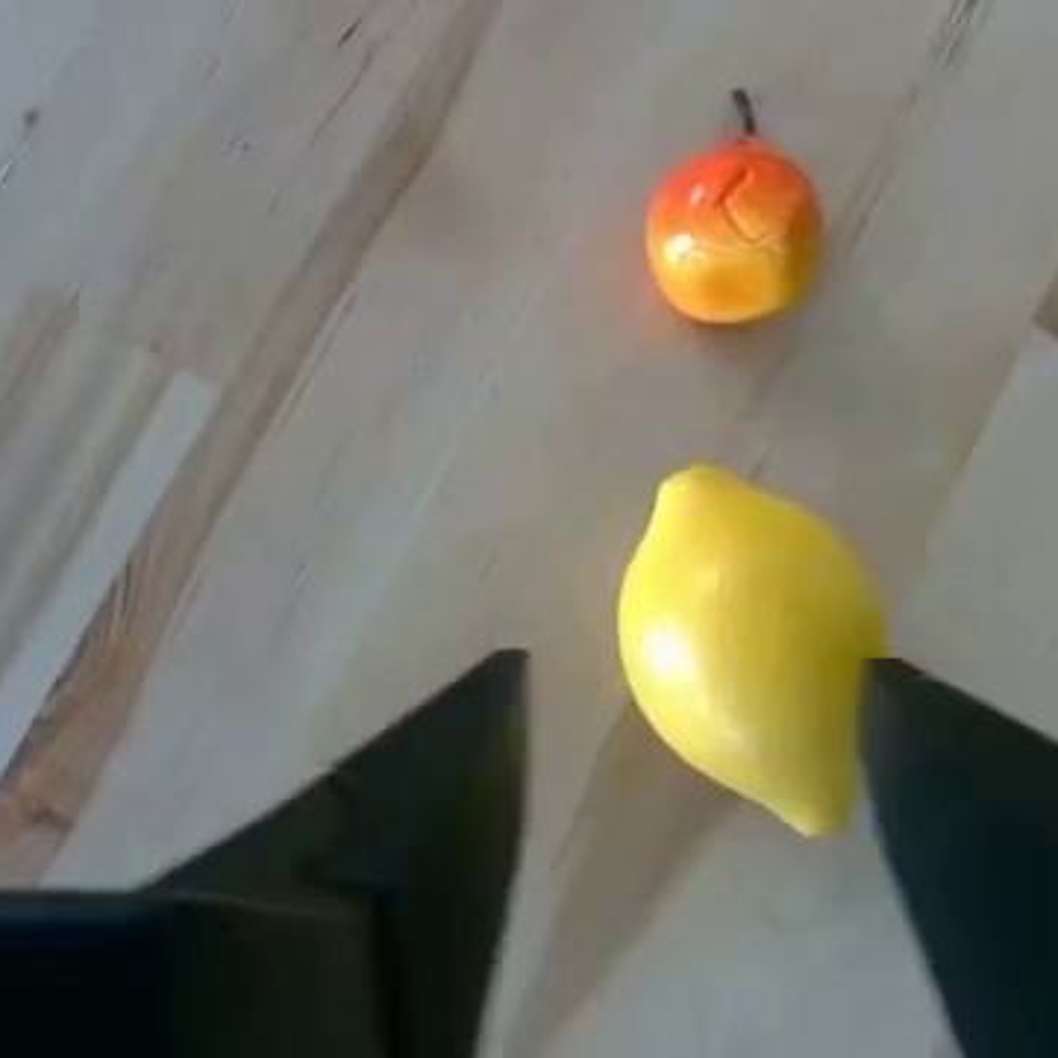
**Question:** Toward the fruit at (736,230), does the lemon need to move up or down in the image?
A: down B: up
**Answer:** B

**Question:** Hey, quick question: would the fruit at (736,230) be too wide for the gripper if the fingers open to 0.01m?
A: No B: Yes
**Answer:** B

